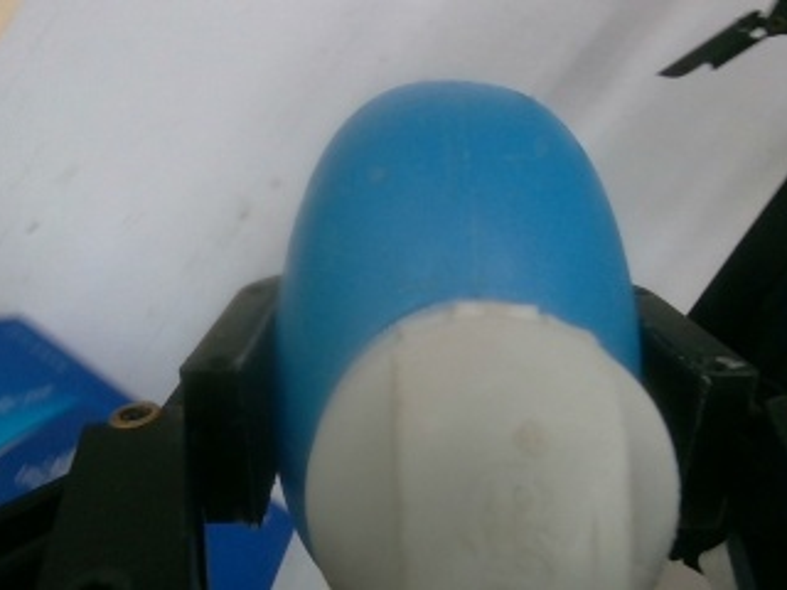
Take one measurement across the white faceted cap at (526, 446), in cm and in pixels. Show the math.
Real size ≈ 3.9 cm
Opposite edges: (313, 446), (670, 446)
Size in the image = 670 - 313 = 357 px
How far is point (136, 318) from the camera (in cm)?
37.2
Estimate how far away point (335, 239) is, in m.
0.079
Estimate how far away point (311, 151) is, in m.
0.366
